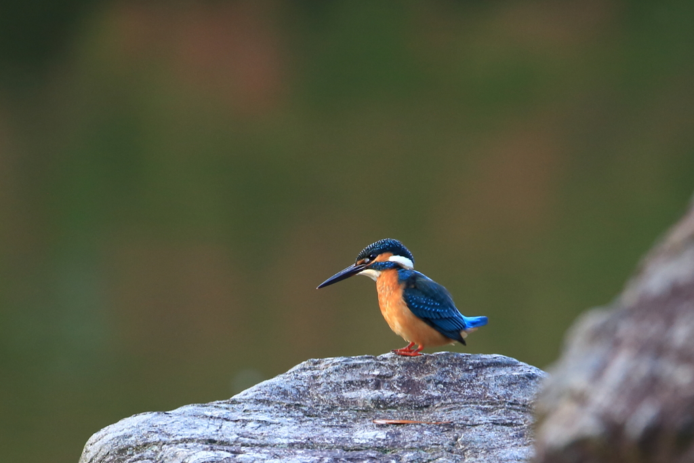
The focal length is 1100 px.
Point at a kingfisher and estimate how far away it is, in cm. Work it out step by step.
Location: (410, 297)
Edge pixels: (358, 253), (464, 344)
Span in pixels = sqrt((464 - 358)^2 + (344 - 253)^2) = 140 px
Physical span ≈ 9.7 cm
Depth = focal length * physical span / span in pixels = 1100 * 9.7 / 140 = 76.2 cm
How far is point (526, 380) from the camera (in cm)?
69.4
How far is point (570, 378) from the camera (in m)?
0.44
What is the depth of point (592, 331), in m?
0.45
